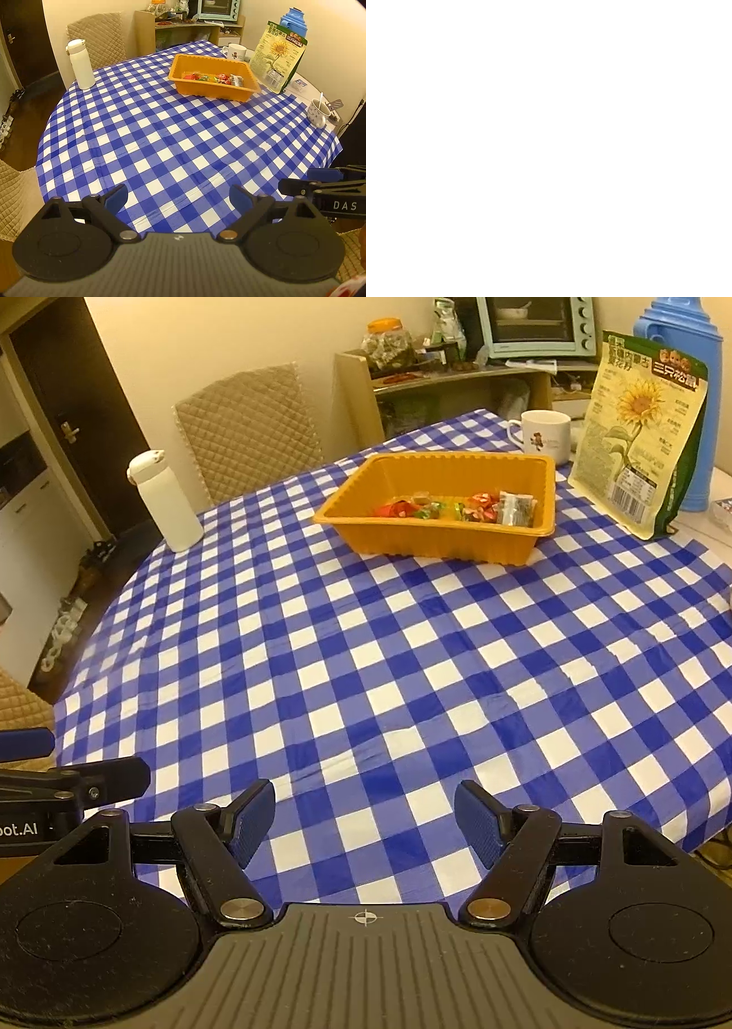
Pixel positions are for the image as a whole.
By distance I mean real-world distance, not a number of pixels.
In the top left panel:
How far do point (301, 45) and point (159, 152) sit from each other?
2.014 feet

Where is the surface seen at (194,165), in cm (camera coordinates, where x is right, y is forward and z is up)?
(3.4, 35.5, -4.5)

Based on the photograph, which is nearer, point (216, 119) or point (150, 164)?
point (150, 164)

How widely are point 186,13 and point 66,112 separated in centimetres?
122.9

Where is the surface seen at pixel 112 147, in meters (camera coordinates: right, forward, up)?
(-0.152, 0.374, -0.009)

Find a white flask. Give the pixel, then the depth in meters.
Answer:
(81, 65), 0.466 meters

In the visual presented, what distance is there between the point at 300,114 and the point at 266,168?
1.024ft

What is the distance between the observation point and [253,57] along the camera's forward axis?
599mm

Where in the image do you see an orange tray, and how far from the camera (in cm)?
[237,65], 56.8 cm

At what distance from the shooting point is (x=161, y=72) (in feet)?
1.969

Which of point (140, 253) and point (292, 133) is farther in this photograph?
point (292, 133)

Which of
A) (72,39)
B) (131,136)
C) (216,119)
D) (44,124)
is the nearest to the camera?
(131,136)

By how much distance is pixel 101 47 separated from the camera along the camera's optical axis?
41.40 inches

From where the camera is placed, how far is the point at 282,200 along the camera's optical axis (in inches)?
11.75

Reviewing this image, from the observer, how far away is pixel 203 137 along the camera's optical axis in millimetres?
407

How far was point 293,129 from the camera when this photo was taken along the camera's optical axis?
43.4 centimetres

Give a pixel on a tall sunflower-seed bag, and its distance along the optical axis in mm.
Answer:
(278, 57), 506 mm

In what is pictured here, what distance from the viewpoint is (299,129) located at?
436 mm

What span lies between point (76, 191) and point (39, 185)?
0.123 m

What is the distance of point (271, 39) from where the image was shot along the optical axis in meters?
0.507
